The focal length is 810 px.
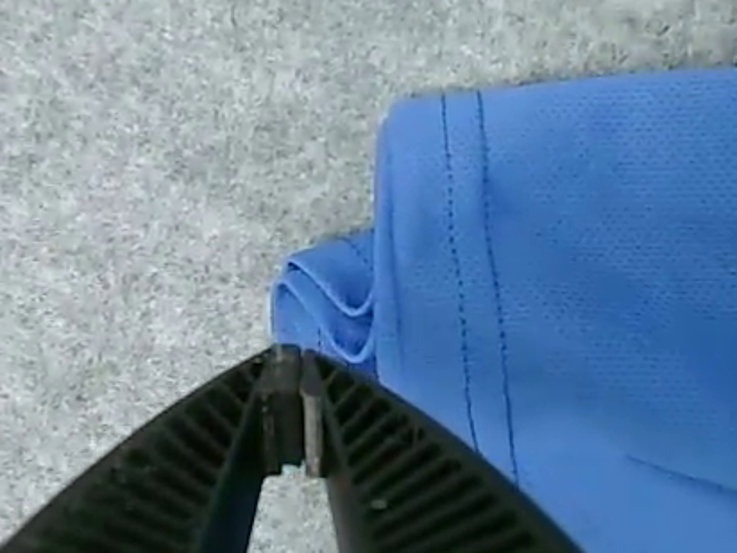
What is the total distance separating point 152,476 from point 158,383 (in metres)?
0.089

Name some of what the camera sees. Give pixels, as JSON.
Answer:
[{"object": "blue shirt", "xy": [634, 290]}]

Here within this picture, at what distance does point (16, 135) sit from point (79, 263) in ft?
0.101

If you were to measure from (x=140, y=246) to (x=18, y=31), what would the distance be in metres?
0.051

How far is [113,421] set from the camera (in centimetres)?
18.6

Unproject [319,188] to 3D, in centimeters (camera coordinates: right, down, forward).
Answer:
(-1.0, -1.9, 17.1)

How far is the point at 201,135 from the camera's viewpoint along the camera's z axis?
0.169 meters

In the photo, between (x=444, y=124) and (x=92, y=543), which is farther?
(x=444, y=124)

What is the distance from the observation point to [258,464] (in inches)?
4.59

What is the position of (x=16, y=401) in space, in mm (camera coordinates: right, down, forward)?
(-80, 29, 185)

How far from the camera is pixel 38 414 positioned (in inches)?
7.32

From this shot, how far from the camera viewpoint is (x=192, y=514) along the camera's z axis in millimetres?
93

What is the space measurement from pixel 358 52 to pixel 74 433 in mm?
107

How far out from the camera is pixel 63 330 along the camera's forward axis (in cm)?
18.1

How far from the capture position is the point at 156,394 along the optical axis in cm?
18.4

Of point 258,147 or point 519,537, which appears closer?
point 519,537

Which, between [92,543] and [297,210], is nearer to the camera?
[92,543]

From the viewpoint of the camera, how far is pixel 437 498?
0.097 metres
